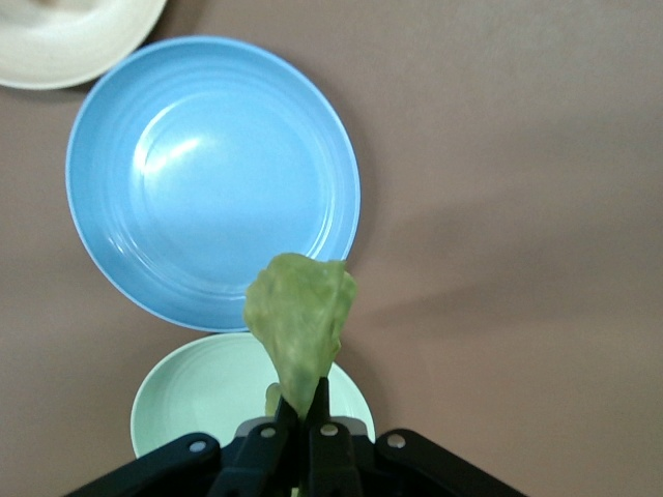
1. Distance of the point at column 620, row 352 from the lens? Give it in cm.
31.9 cm.
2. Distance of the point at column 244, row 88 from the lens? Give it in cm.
26.6 cm.
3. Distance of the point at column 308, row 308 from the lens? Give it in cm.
14.1 cm.
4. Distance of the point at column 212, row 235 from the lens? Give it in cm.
29.9 cm.
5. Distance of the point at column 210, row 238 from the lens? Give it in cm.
30.0 cm.
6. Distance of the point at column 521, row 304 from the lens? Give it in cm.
31.1 cm.
